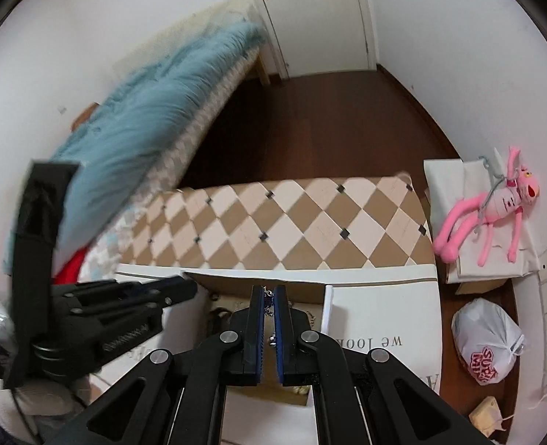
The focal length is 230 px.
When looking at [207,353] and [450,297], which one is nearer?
[207,353]

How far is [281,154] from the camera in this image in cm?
117.7

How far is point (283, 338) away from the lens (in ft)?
0.258

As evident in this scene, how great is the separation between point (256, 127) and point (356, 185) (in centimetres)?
123.0

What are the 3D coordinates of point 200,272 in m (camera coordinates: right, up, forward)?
(-0.085, -0.059, 0.251)

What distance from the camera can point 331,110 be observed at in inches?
52.31

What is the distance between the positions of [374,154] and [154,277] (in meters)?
1.067

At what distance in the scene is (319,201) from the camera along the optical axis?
0.355 meters

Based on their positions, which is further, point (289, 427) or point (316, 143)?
point (316, 143)

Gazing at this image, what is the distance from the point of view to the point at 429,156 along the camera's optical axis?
3.028 ft

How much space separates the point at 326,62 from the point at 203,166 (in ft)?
4.966

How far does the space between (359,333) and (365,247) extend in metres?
0.116

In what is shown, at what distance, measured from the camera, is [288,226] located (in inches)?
13.49

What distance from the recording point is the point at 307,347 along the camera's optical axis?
72 millimetres

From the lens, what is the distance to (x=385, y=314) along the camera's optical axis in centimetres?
23.4

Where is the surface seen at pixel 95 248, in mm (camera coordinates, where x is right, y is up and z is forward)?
(-407, -54, 399)

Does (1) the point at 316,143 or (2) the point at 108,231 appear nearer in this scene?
(2) the point at 108,231

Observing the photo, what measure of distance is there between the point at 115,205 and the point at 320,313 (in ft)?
1.653

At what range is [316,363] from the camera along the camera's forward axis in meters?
0.065

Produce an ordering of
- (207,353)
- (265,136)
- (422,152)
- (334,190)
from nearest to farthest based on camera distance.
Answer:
(207,353)
(334,190)
(422,152)
(265,136)

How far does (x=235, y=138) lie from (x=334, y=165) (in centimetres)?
70.0

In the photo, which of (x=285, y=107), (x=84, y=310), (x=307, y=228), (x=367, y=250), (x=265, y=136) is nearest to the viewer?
(x=84, y=310)

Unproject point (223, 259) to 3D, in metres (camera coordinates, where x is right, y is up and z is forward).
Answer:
(-0.078, -0.056, 0.340)
